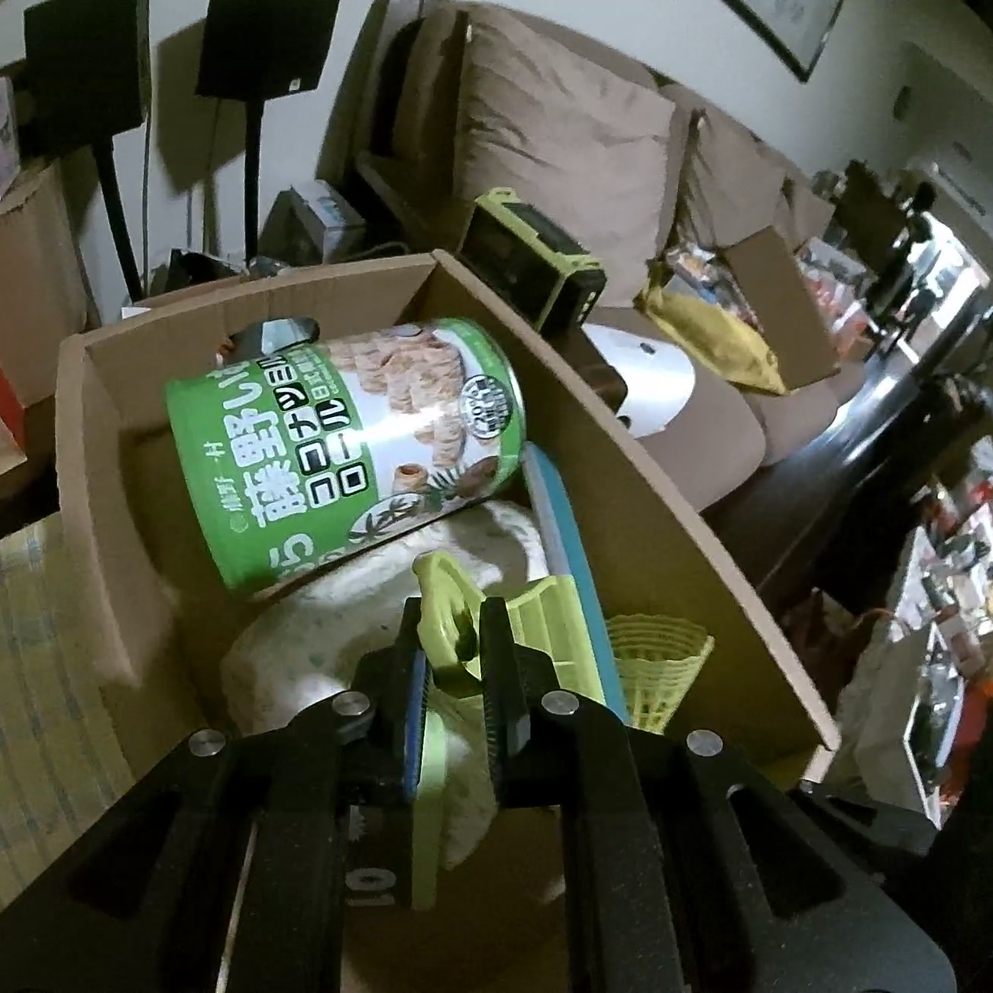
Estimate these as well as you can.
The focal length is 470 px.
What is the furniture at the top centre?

It is a sofa with large cushions.

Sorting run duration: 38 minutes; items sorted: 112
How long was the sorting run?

38 minutes

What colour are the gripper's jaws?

Black

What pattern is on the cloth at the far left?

A plaid or checked pattern

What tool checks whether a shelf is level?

A spirit level

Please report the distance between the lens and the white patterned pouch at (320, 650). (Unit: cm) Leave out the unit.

16.5

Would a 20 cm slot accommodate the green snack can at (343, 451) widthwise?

yes

